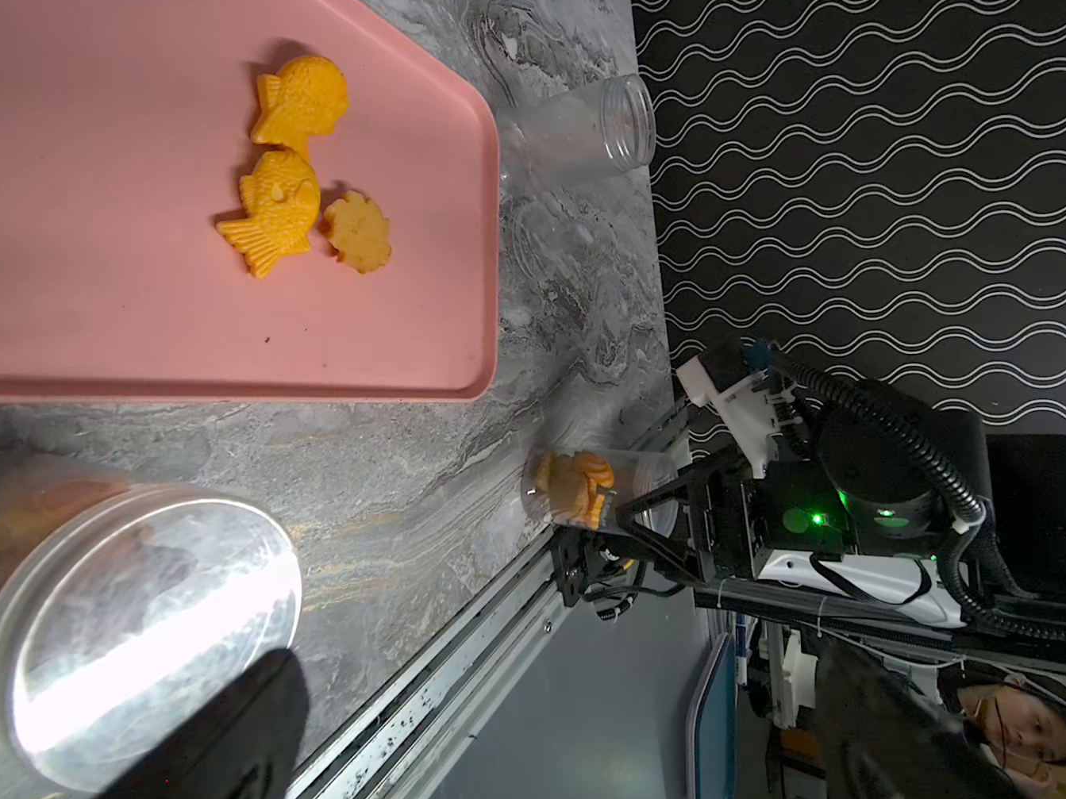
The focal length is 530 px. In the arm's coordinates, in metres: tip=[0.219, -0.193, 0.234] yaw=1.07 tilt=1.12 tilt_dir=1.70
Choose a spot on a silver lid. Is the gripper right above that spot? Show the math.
Silver lid: at (144, 630)
Spot straight below the gripper: (564, 682)
Offset right in the picture ≈ -0.025 m
Offset up in the picture ≈ -0.001 m
Picture right, in the arm's axes = (cos(yaw), sin(yaw)) = (cos(1.07), sin(1.07)) = (0.480, 0.877)
Picture up, in the arm's axes = (-sin(yaw), cos(yaw)) = (-0.877, 0.480)
Move = offset right × picture right + offset up × picture up = -0.025 × (0.480, 0.877) + (-0.001) × (-0.877, 0.480) = (-0.011, -0.022) m
Target = tip + move = (0.219, -0.193) + (-0.011, -0.022) = (0.208, -0.215) m
Distance to move = √((-0.011)² + (-0.022)²) = 0.025 m
Lined up (within 0.02 m)? 0.025 ≥ 0.02, so no
